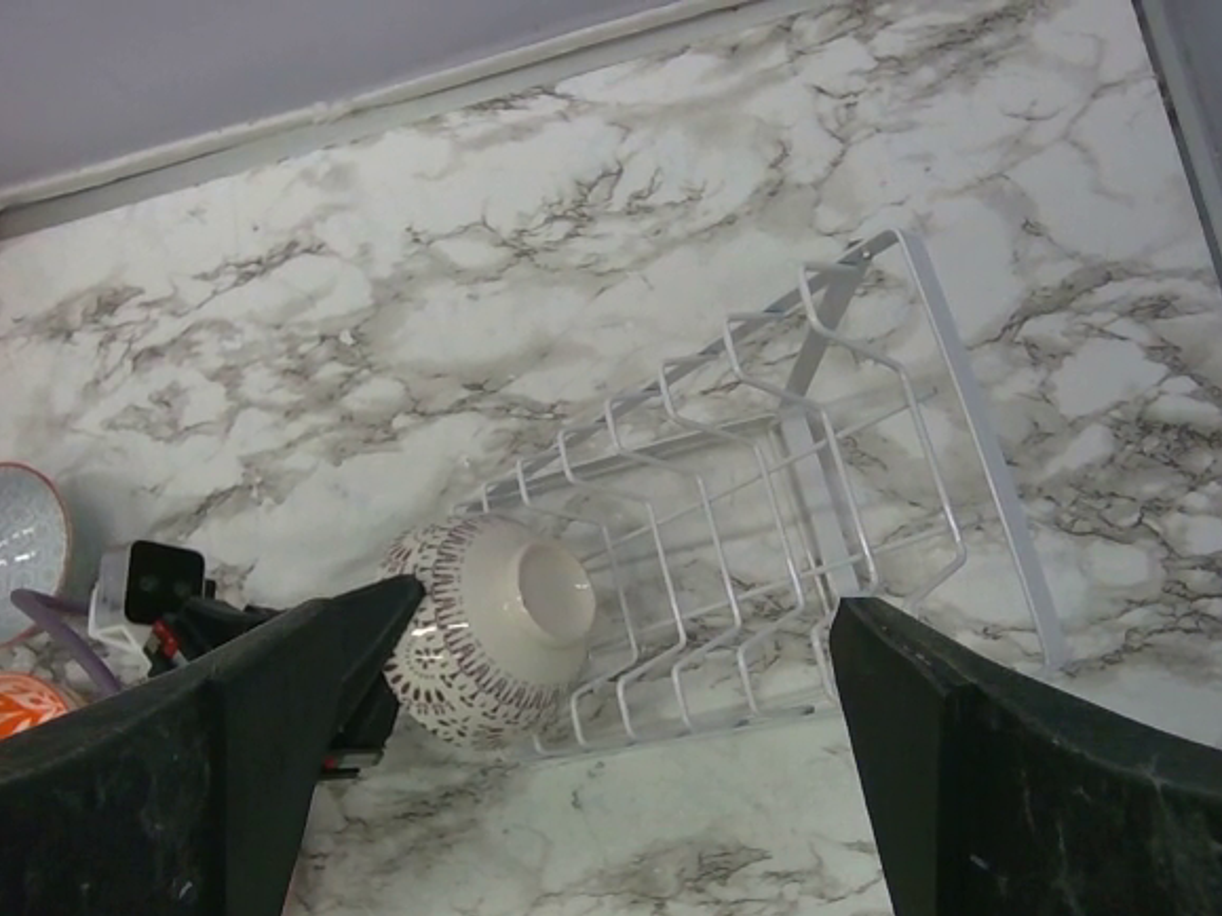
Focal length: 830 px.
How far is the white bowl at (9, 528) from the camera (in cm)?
52.4
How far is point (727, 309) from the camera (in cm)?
50.0
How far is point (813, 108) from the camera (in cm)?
50.9
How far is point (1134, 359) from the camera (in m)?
0.448
